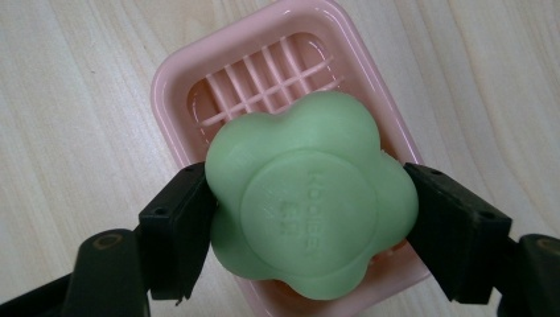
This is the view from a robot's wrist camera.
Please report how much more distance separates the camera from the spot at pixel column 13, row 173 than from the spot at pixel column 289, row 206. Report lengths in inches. 2.8
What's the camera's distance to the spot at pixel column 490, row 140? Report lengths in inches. 5.5
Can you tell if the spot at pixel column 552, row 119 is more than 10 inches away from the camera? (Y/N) N.
